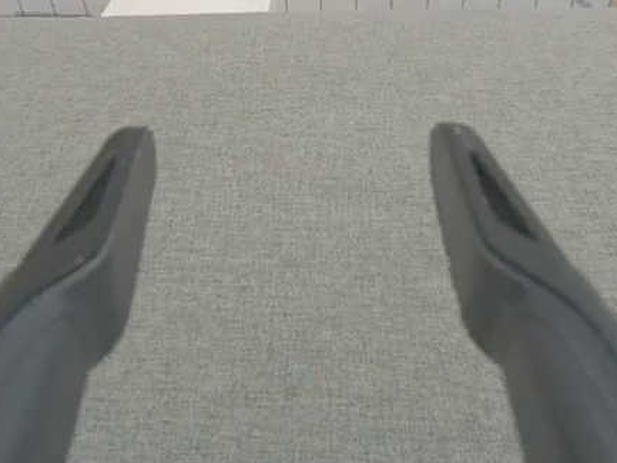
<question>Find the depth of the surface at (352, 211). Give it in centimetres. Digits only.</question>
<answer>29.1</answer>
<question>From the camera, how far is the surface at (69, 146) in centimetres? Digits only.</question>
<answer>32.6</answer>
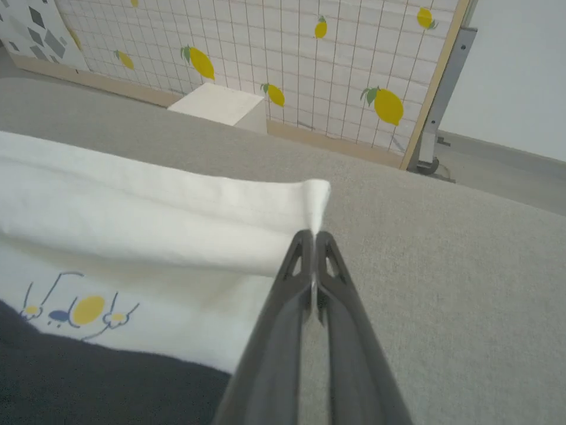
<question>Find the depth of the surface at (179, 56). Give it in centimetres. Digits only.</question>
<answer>87.2</answer>
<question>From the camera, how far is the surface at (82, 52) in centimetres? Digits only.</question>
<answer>104.4</answer>
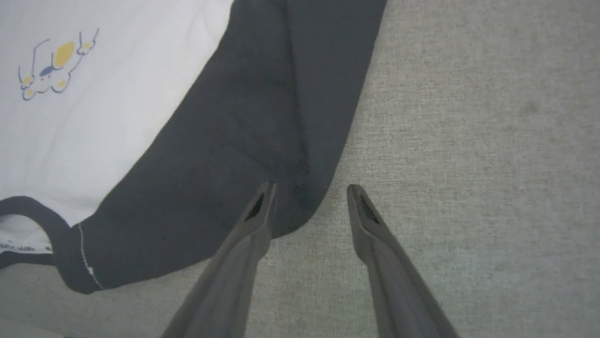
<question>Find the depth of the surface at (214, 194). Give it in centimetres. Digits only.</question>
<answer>14.5</answer>
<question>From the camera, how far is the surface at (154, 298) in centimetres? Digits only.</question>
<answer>14.6</answer>
